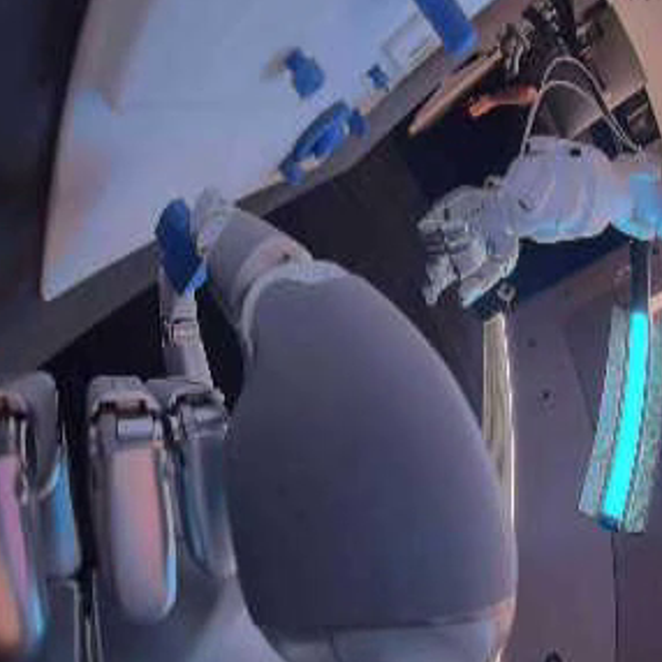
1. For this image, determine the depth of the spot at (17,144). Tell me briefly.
Estimated at 5.2 centimeters.
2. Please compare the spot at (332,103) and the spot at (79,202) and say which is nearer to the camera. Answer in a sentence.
That's the spot at (79,202).
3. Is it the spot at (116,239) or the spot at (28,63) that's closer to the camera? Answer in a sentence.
The spot at (28,63) is in front.
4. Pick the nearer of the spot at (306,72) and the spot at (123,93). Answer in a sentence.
The spot at (123,93) is closer to the camera.
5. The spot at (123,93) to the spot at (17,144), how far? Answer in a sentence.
That's roughly 3.7 centimeters.
